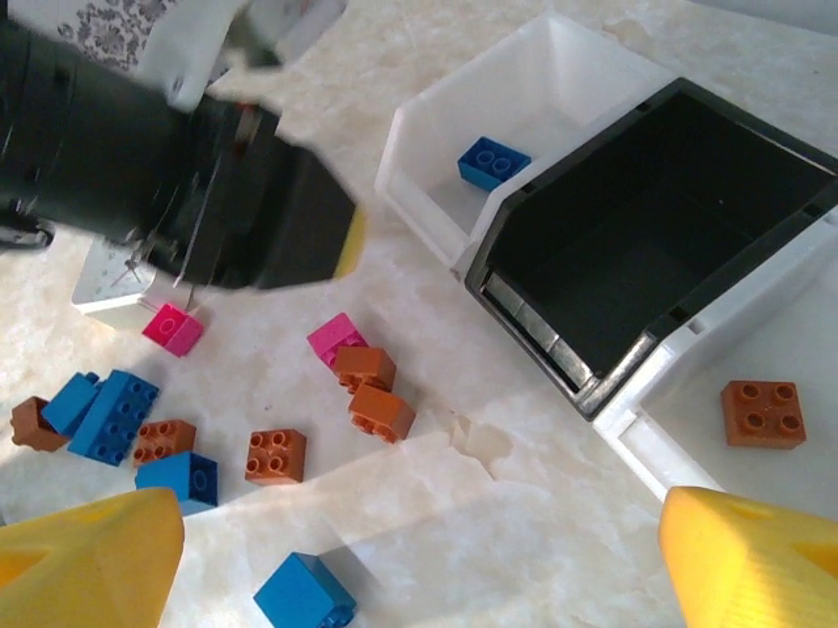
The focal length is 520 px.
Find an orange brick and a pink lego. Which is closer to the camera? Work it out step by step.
Orange brick: pixel (382, 415), depth ≈ 31.1 cm
Pink lego: pixel (338, 332), depth ≈ 34.7 cm
Compare the depths: 31.1 < 34.7
Answer: orange brick
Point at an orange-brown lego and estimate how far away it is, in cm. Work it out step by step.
Position in the image: (764, 418)
Endpoints: (764, 382), (764, 446)
Apparent size = 446 − 382 = 64 px
True size ≈ 3.4 cm
Distance from the camera = focal length × true size ÷ apparent size = 520 × 3.4 ÷ 64 = 27.6 cm
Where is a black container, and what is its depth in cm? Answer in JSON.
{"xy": [644, 225], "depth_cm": 35.9}
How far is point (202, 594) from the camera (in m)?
0.317
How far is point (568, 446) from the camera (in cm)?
30.6
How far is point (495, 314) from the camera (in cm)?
32.5
